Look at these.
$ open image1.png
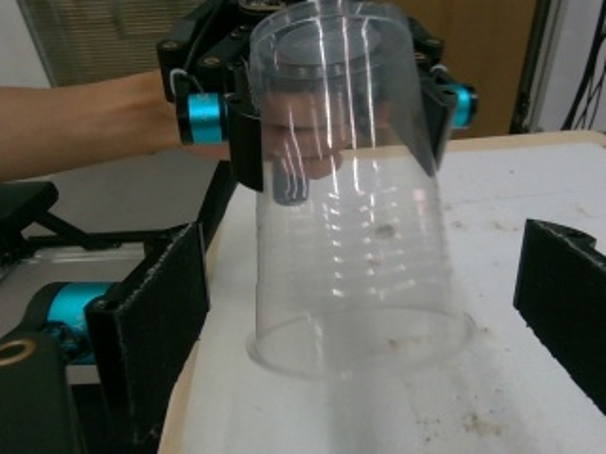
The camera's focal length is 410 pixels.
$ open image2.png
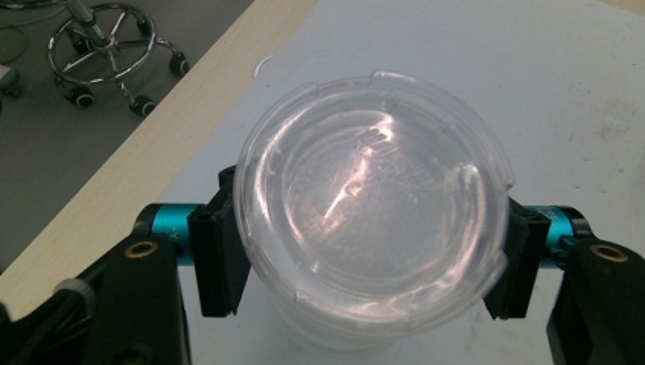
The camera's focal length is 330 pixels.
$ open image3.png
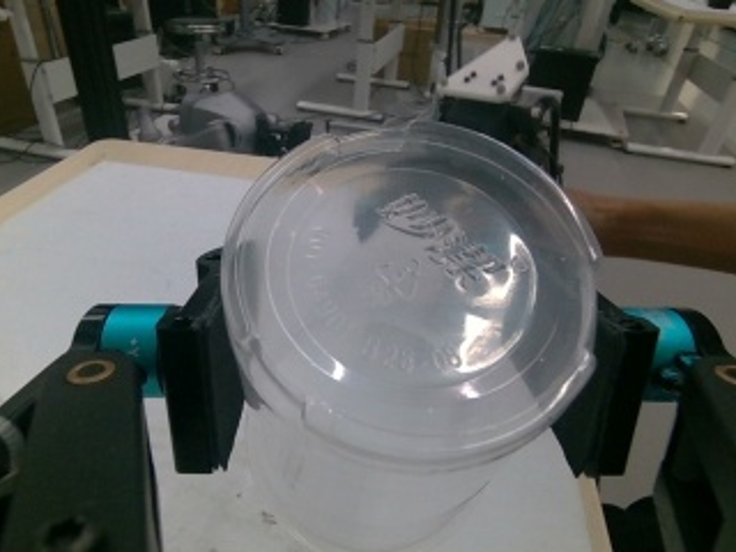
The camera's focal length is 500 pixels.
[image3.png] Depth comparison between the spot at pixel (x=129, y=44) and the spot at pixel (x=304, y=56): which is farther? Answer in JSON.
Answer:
{"result": "spot at pixel (x=304, y=56)"}
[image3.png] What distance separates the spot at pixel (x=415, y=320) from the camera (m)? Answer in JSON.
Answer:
{"result_m": 0.08}
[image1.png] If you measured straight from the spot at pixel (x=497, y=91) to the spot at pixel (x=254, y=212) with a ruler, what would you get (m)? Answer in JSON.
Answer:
{"result_m": 1.77}
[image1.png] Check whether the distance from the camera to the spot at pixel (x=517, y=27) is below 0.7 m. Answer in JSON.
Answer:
{"result": false}
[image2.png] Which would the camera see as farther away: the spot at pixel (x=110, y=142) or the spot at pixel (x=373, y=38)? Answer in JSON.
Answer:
{"result": "spot at pixel (x=110, y=142)"}
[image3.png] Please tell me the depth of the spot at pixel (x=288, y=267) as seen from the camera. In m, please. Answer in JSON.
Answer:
{"result_m": 0.09}
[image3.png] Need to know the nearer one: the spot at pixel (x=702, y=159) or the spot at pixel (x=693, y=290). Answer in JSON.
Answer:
{"result": "spot at pixel (x=693, y=290)"}
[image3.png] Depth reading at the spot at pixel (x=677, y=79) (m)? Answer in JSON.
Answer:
{"result_m": 3.10}
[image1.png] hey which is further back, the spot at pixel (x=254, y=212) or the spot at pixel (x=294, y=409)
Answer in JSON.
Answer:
{"result": "spot at pixel (x=254, y=212)"}
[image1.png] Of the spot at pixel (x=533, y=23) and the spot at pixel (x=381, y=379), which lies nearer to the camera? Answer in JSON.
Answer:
{"result": "spot at pixel (x=381, y=379)"}
